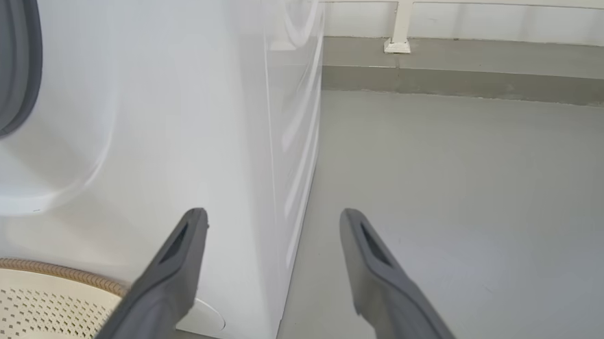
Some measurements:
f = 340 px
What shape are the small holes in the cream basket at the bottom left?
Round
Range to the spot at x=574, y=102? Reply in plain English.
In camera coordinates, the spot at x=574, y=102 has a depth of 96.2 centimetres.
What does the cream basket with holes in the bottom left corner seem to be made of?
Molded plastic
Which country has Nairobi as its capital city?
Nairobi is the capital city of Kenya.
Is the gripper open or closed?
The gripper is open, with a gap between its two fingers.
